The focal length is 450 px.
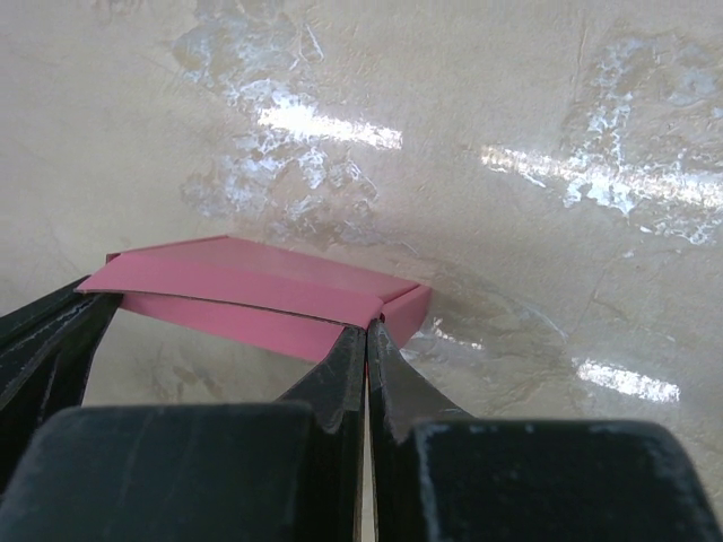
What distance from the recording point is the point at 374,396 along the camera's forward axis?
0.286ft

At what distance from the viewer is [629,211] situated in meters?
0.199

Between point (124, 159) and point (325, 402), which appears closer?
point (325, 402)

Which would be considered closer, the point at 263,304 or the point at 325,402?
the point at 325,402

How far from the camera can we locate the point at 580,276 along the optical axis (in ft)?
0.684

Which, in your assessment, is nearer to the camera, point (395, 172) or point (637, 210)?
point (637, 210)

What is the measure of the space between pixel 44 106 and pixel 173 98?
10.9 centimetres

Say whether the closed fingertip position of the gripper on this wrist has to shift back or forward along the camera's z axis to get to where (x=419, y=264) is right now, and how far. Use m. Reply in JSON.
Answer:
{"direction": "forward", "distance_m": 0.083}

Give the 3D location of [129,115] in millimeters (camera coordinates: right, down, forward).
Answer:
(-153, -103, 279)

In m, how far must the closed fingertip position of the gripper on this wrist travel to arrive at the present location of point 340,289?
0.026

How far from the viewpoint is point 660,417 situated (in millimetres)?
205

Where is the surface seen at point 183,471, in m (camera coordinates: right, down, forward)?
(-0.013, 0.014, 0.031)

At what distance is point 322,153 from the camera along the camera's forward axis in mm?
241

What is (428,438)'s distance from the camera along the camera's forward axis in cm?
3.4

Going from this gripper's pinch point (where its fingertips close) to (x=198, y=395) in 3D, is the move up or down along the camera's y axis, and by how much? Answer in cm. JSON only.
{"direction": "down", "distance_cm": 5.9}

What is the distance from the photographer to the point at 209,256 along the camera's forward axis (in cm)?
20.5

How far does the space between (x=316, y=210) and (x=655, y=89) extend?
0.169m

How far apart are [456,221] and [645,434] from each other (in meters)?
0.196

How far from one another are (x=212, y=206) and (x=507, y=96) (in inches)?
6.91

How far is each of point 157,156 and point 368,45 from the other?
0.148 meters

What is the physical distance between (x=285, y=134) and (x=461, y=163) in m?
0.099

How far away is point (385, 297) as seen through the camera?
17.4 cm

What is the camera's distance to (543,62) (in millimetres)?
202

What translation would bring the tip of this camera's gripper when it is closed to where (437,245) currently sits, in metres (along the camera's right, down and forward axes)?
(0.036, -0.034, 0.079)

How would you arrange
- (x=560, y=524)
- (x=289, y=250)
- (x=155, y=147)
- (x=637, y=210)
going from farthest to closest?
(x=155, y=147)
(x=289, y=250)
(x=637, y=210)
(x=560, y=524)

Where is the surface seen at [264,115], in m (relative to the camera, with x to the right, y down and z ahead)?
(-0.059, -0.091, 0.250)

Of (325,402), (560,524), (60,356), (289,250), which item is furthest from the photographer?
(289,250)
